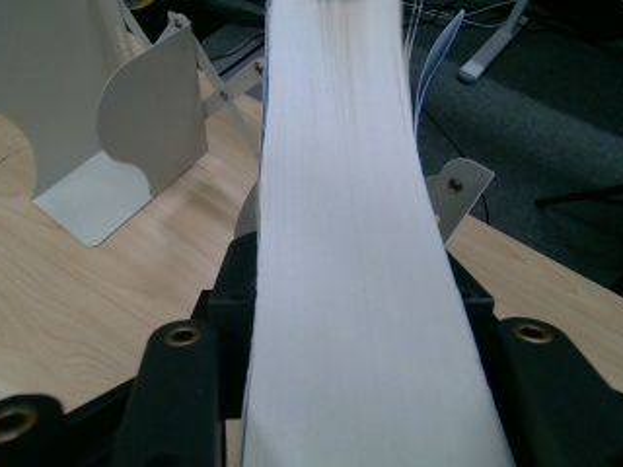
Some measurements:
(1) Give the depth of point (104,213) relative to the camera. Report lengths in cm. Digits only.
Solution: 39.0
(2) camera to point (522,269) distance pls
Report lengths in cm. Digits only.
Solution: 40.3
(3) Work out how far point (84,306) is from the camera's viewpoint. Report lengths in cm. Digits only.
Solution: 34.4
(4) does point (98,129) sit closer to the lens than point (61,226) does
(yes/no)
Solution: yes
(5) distance camera point (444,386)
Report lengths in cm. Digits only.
Solution: 6.4
(6) Point (0,275) — depth, in cm? Digits only.
Solution: 35.0
